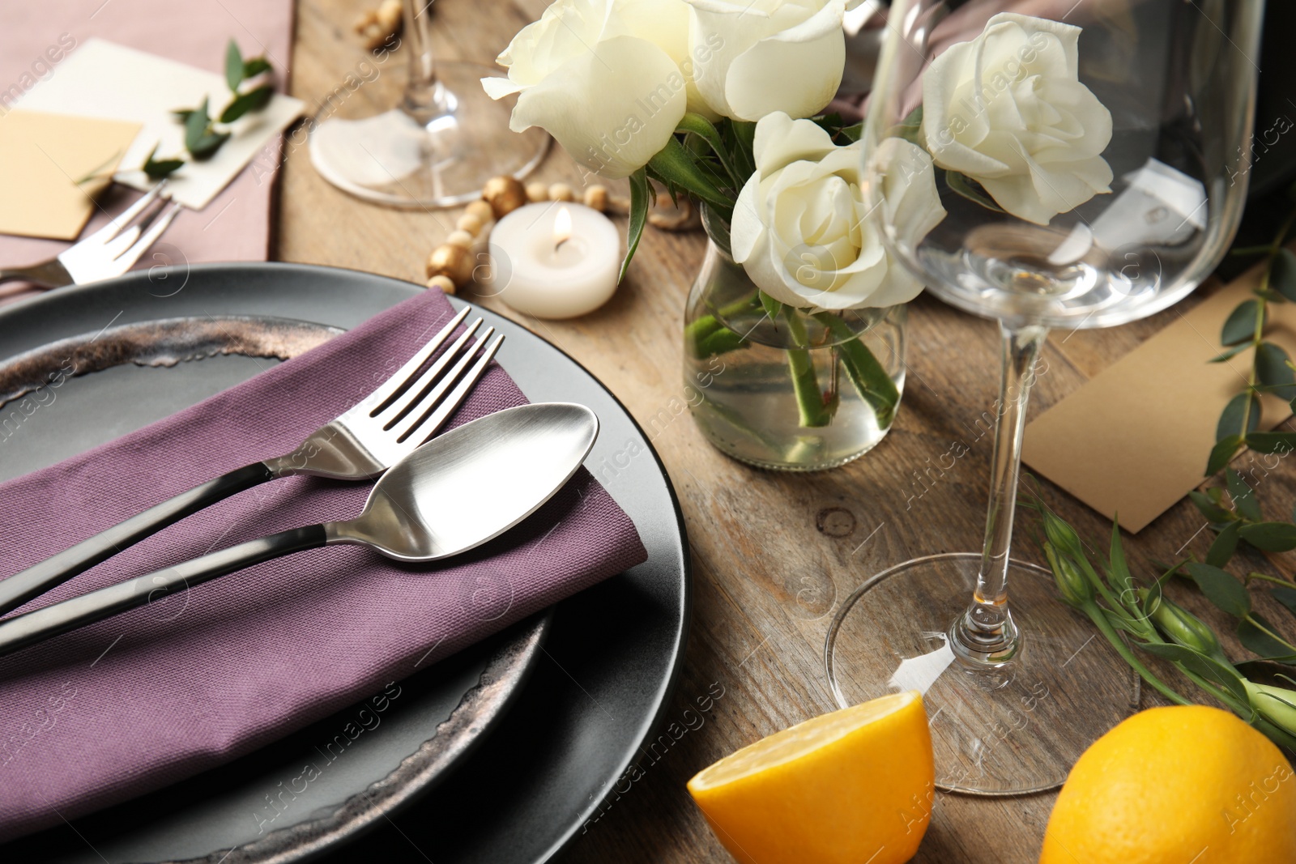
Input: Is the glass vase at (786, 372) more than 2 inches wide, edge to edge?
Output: yes
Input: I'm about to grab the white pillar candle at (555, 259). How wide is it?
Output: roughly 1.8 inches
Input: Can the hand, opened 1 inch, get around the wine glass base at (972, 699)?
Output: no
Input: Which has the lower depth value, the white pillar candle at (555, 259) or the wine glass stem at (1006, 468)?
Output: the wine glass stem
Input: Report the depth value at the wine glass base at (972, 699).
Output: roughly 17.4 inches
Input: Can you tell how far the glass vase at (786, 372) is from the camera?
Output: roughly 18.9 inches
